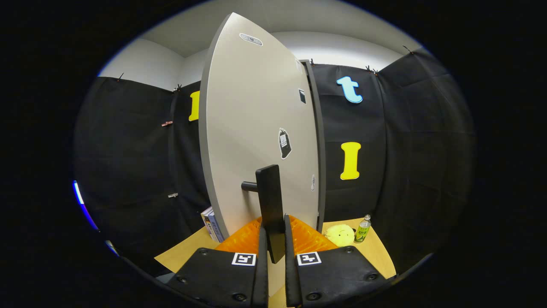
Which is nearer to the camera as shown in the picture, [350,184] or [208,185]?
[208,185]

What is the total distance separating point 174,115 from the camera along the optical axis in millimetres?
867

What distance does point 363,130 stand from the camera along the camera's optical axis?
822 millimetres

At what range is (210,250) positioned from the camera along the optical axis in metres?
0.063

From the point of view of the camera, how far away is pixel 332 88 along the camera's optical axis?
2.633ft

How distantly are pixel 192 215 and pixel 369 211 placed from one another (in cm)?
146.5

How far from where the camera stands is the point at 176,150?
88.2 centimetres

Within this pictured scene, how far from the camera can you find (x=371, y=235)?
1.789 ft

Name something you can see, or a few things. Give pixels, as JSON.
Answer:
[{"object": "cabinet door", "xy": [252, 128]}, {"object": "door handle", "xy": [270, 205]}]

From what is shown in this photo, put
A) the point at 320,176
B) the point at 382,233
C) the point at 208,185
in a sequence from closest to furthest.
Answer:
1. the point at 208,185
2. the point at 320,176
3. the point at 382,233

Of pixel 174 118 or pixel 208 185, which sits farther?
pixel 174 118

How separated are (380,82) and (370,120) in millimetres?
434

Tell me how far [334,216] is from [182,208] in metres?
1.231

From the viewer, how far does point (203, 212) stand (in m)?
0.596

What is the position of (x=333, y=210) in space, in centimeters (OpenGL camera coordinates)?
(42.2, -44.1, -93.4)

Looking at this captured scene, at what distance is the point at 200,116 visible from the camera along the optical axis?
10.2 cm

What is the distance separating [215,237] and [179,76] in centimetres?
156.1

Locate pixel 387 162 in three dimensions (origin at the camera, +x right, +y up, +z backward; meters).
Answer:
(0.821, -0.023, -0.809)
